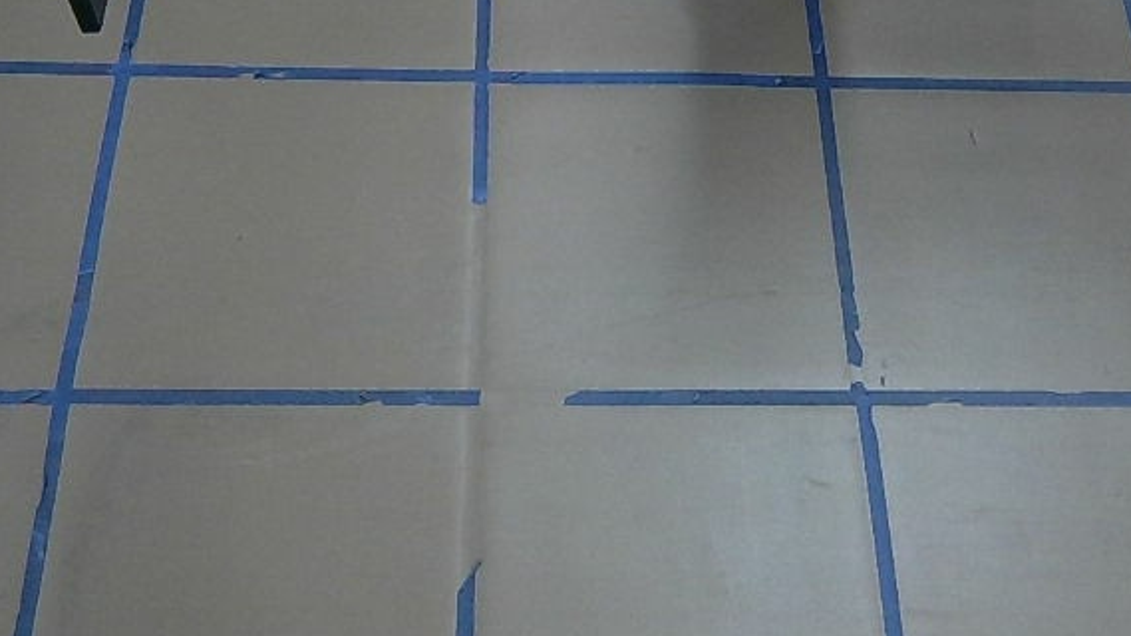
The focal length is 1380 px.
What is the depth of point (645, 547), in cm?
80.8
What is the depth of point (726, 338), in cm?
87.7
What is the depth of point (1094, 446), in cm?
85.9
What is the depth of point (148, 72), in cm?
95.9
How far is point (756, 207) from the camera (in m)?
0.933
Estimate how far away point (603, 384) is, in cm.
86.2
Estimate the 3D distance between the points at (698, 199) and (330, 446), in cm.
29.2
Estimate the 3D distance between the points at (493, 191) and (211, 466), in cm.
25.1
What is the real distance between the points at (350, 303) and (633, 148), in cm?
21.8
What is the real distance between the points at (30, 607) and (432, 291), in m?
0.294
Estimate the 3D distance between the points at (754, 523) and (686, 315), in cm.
14.0
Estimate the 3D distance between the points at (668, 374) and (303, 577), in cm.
25.0
